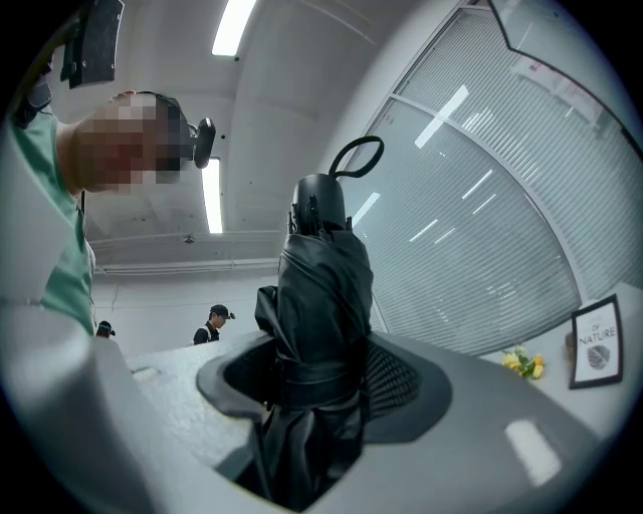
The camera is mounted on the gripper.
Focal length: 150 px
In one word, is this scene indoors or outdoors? Indoors
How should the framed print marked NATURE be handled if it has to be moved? Hold it by the edges of its frame and keep it upright so it doesn't fall.
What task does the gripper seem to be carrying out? Handling a folded umbrella
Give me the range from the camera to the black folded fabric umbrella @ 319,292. 0.08 metres
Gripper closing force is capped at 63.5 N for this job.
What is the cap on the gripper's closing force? 63.5 N
